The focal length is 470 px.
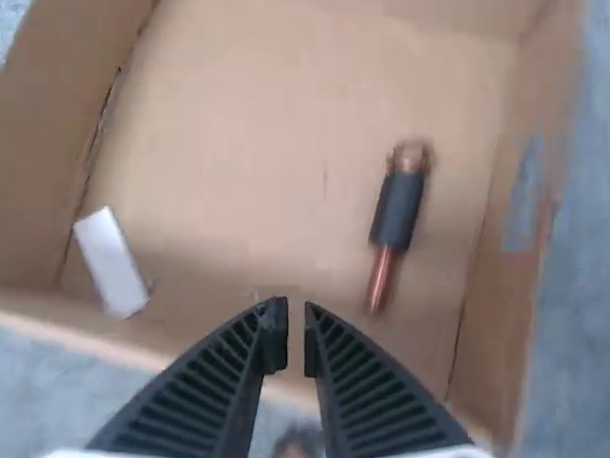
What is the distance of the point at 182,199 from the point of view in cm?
22.5

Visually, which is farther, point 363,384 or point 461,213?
point 461,213

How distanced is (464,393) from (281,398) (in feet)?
0.269

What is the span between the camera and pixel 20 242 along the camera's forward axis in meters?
0.196

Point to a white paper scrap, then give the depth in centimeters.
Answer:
(112, 261), 22.0 centimeters

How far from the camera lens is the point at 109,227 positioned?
0.224 m

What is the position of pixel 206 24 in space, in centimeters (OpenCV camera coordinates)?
(-4.9, -10.2, 24.2)

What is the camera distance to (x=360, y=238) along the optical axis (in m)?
0.215

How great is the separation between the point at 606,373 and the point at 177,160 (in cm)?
21.3

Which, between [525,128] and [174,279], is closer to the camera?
[525,128]

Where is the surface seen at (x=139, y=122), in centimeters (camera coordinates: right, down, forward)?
(-7.9, -5.1, 23.4)

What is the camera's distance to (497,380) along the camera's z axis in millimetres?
153

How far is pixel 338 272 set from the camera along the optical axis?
8.39 inches

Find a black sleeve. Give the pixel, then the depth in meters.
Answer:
[397, 219], 0.200 meters

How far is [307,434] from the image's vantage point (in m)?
0.202

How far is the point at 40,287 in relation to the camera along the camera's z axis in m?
0.211

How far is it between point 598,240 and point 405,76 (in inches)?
4.58

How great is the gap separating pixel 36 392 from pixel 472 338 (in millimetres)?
191

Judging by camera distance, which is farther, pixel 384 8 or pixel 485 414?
pixel 384 8
